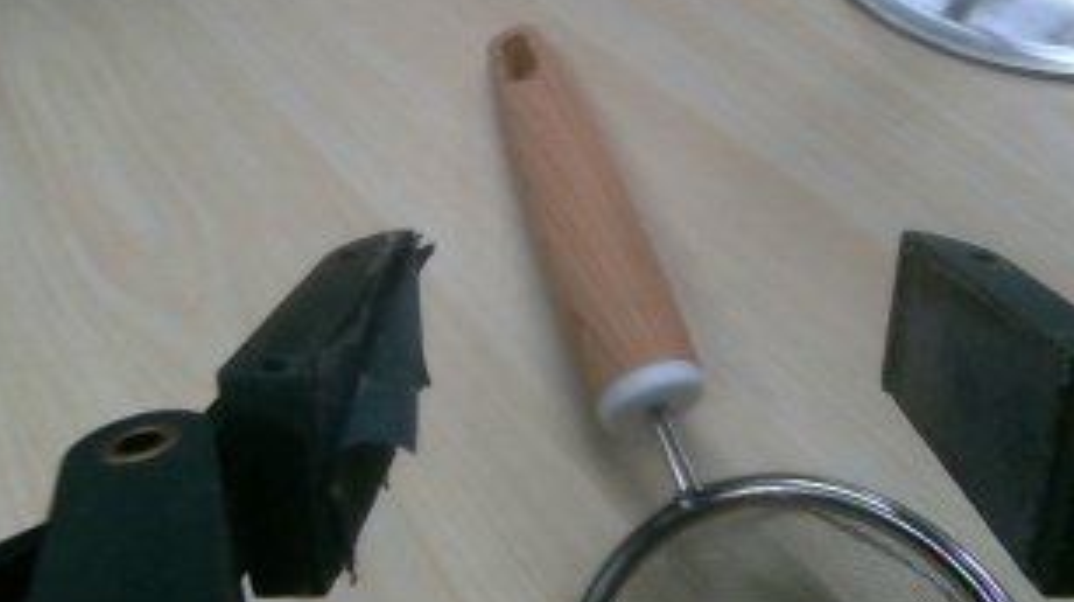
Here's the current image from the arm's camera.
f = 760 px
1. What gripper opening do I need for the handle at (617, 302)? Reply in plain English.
I'd say 22 millimeters.
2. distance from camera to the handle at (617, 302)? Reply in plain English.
Maybe 145 millimeters.
